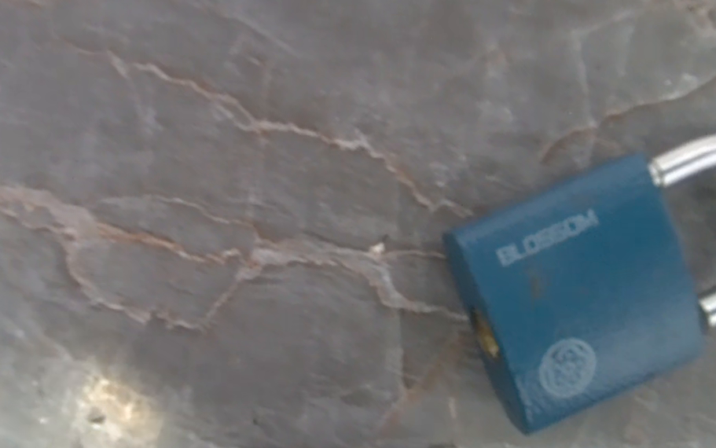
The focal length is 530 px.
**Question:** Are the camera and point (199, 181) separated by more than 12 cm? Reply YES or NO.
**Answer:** NO.

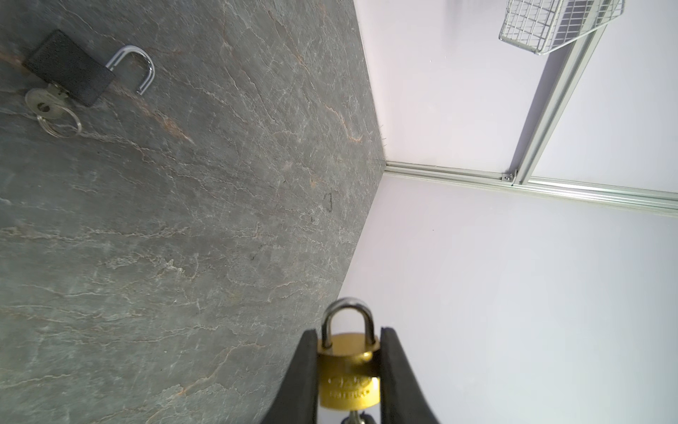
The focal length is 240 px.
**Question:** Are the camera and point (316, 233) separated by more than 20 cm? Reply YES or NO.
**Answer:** YES.

